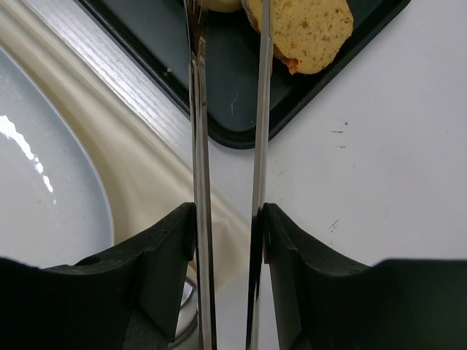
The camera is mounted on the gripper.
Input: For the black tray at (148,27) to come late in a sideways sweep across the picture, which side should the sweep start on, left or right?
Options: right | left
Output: right
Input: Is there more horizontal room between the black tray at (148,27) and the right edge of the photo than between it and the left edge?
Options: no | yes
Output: yes
